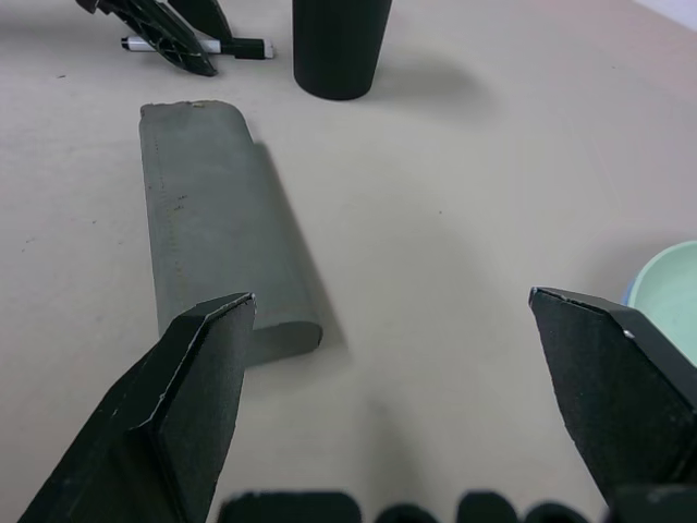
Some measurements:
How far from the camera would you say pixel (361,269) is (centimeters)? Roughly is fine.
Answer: The camera is 21 centimeters from pixel (361,269).
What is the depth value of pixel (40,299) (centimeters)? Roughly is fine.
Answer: It's about 18 centimeters away.
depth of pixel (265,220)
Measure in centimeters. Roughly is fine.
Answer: 19 centimeters or so.
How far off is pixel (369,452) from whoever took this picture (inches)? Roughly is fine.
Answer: It's 6 inches away.
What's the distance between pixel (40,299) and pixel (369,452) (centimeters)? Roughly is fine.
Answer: It comes to 15 centimeters.
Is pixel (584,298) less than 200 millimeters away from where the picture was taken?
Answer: yep
